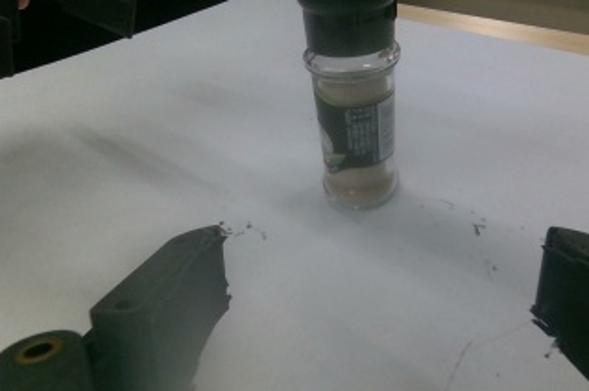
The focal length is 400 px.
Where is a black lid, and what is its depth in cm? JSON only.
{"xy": [349, 24], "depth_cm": 15.1}
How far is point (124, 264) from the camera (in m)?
0.199
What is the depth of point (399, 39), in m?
0.381
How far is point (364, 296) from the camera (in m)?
0.174
